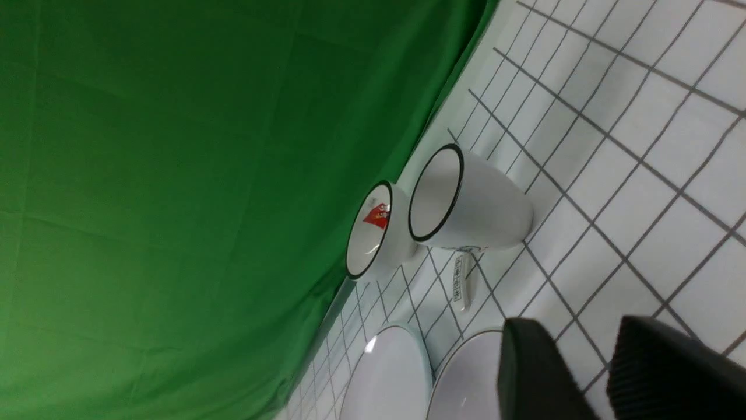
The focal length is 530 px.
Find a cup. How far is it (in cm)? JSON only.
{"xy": [470, 207], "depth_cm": 36.9}
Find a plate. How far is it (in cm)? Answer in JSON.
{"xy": [389, 387], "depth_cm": 52.6}
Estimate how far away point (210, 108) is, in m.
0.600
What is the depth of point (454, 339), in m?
0.460
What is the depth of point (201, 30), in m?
0.555
